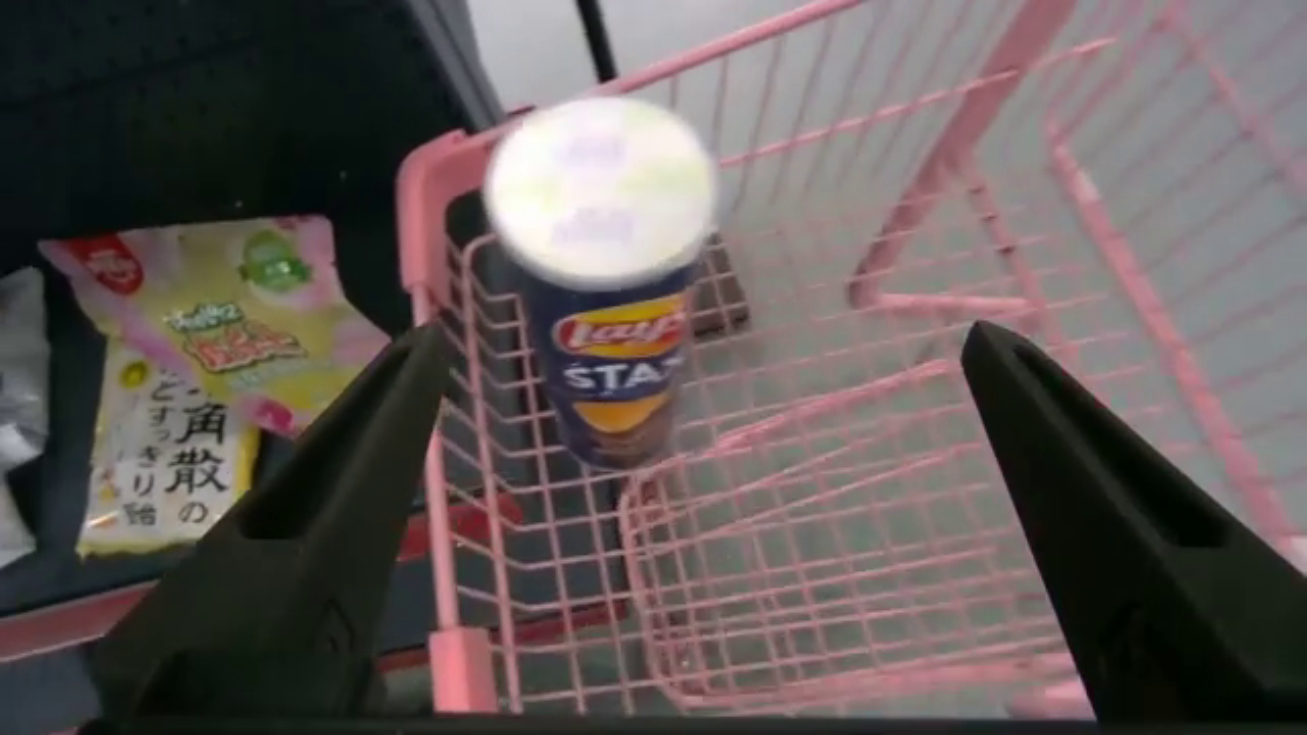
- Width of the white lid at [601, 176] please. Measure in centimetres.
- 7.0 cm.
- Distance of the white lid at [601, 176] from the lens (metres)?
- 0.203 m.
